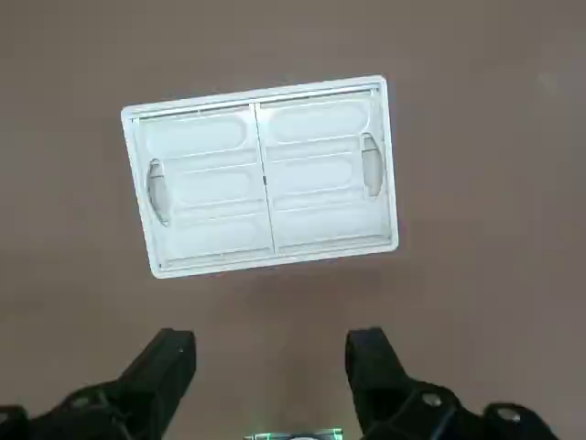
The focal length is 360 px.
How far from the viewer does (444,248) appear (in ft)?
2.098

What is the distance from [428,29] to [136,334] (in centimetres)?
73.9

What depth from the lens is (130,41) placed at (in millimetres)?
571

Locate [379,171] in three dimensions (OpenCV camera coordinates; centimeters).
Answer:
(13.7, -8.5, 57.9)

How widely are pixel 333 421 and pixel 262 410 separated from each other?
0.469 ft

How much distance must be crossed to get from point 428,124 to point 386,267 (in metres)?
0.259

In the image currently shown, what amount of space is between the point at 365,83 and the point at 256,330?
468 mm

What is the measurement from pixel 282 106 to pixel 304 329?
398 millimetres

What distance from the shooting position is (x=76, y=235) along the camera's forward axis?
0.623 meters

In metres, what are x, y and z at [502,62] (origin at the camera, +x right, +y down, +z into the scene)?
(0.345, -0.269, 0.586)

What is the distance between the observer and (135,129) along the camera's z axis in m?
0.556

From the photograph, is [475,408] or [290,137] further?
[475,408]

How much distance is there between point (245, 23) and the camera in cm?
56.9

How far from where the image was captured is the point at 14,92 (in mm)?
581

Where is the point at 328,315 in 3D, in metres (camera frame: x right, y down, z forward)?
(0.060, 0.171, 0.658)

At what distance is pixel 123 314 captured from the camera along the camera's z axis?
650 mm

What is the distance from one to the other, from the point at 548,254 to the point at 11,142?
3.168 feet

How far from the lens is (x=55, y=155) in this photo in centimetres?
59.9

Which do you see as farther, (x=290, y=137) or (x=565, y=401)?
(x=565, y=401)

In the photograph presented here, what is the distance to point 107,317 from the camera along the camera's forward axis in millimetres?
650
